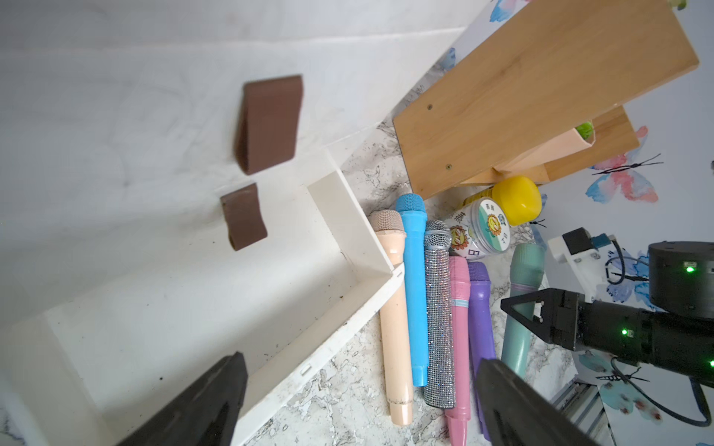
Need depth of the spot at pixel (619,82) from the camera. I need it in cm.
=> Its depth is about 22.0 cm.
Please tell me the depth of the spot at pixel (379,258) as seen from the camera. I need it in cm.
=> Roughly 25.7 cm.
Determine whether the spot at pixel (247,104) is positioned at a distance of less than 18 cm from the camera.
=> Yes
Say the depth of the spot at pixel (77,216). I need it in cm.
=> Looks like 8.6 cm.
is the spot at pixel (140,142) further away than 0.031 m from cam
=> Yes
